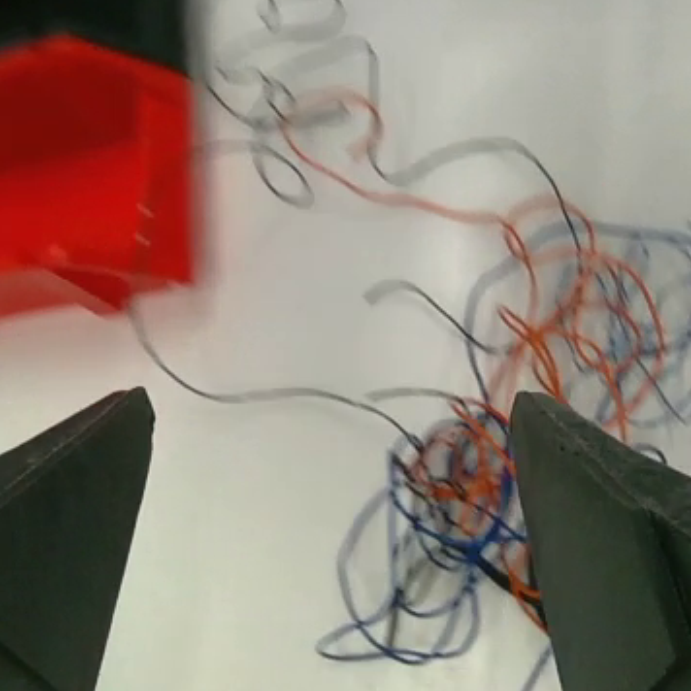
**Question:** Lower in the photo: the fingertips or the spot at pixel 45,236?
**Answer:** the fingertips

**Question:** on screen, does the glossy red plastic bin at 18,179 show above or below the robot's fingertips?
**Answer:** above

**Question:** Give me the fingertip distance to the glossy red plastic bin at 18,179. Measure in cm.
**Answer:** 37.4

